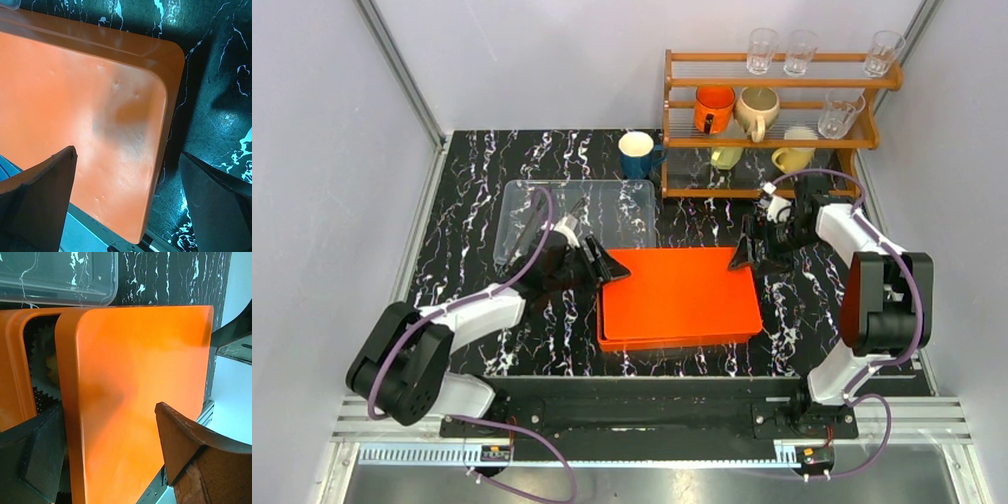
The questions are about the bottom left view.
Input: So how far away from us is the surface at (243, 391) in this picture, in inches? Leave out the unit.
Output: 27.9
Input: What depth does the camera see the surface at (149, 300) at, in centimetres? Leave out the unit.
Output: 30.3
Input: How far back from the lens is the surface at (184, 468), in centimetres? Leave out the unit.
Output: 8.8
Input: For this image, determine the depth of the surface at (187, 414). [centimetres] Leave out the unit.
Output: 31.6
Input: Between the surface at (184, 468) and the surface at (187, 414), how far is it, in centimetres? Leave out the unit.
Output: 23.9
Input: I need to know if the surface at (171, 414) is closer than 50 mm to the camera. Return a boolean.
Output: false
